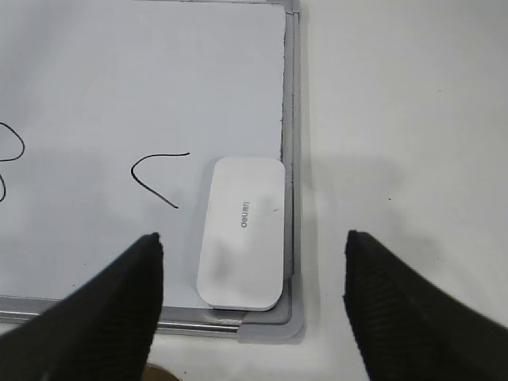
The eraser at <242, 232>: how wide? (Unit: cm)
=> Looks like 6.2 centimetres.
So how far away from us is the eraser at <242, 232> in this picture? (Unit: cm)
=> Roughly 29.8 centimetres from the viewpoint.
